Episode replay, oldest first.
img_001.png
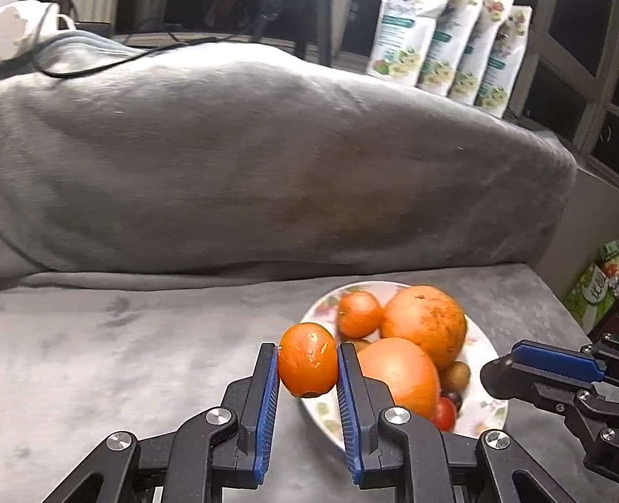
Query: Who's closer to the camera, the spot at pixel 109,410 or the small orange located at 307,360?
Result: the small orange located at 307,360
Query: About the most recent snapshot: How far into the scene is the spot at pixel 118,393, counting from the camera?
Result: 0.191m
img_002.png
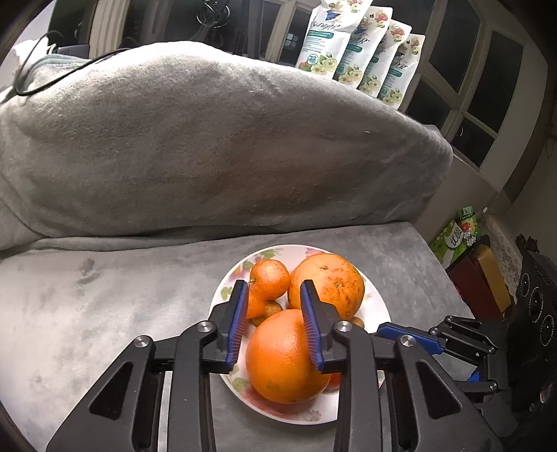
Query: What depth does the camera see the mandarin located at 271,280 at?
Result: 0.176m
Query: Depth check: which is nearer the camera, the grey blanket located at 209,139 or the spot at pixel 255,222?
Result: the grey blanket located at 209,139
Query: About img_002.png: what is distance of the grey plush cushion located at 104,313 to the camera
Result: 0.148m
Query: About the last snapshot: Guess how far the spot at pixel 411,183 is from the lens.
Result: 0.305m
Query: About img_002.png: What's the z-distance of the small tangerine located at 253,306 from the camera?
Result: 0.173m
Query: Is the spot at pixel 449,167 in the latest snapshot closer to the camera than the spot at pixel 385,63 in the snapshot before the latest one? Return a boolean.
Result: true
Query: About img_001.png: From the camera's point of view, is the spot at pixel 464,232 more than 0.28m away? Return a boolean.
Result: true
